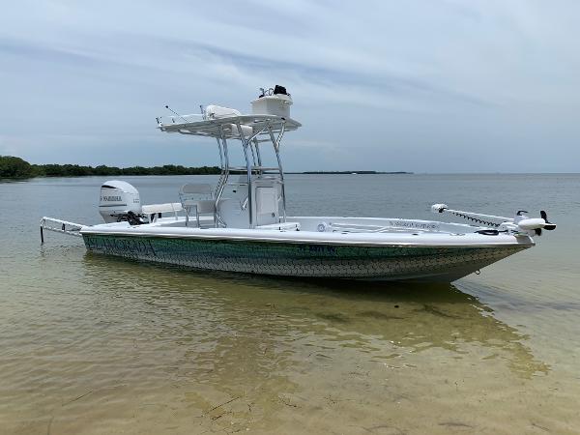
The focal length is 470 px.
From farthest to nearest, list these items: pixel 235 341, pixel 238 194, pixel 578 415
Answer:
pixel 238 194 > pixel 235 341 > pixel 578 415

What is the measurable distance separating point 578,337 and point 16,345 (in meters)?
6.65

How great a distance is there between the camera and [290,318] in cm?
646

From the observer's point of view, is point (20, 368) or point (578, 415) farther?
point (20, 368)

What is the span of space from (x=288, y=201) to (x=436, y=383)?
29.5 m

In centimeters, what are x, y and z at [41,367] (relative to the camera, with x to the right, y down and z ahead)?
(-258, 156, 484)

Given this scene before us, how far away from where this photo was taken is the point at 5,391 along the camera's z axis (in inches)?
169

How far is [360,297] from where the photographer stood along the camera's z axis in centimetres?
744

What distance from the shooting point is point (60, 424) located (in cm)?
372

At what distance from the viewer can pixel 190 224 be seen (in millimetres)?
10641

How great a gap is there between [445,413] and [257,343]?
2.38 meters

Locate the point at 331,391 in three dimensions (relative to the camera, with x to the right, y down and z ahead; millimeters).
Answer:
(372, 1582, 4242)

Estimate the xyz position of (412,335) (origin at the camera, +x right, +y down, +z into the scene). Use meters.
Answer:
(1.50, 1.45, 5.73)

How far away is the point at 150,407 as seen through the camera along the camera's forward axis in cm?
399

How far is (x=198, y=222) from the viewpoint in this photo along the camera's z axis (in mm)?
10000

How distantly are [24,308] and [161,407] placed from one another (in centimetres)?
418

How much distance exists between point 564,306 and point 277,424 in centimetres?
524

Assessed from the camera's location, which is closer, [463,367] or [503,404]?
[503,404]

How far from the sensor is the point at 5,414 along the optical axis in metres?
3.88

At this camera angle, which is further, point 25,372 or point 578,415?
point 25,372

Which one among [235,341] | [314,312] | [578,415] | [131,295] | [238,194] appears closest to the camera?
[578,415]

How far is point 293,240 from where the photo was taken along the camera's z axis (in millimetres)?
7613

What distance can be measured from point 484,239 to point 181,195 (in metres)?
6.23
